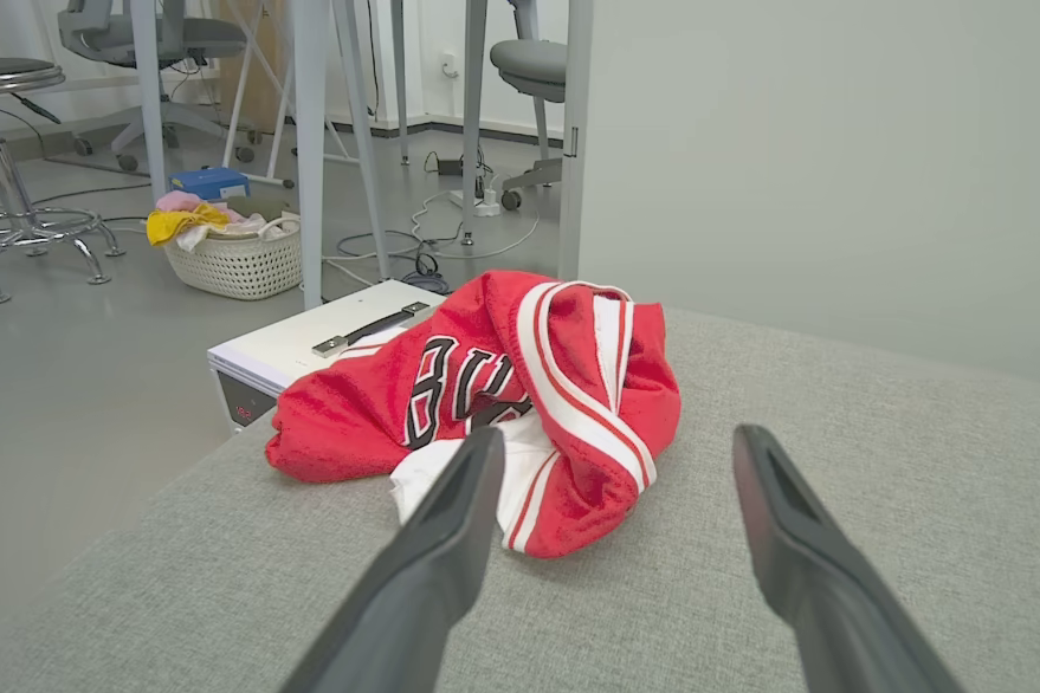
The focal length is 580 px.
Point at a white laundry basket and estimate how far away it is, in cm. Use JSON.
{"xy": [239, 267], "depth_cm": 121.0}
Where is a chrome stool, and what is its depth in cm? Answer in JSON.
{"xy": [59, 220], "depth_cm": 134.5}
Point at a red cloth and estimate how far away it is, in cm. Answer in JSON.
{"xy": [517, 344], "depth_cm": 29.8}
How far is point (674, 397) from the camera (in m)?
0.292
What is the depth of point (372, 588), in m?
0.072
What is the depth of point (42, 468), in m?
0.830
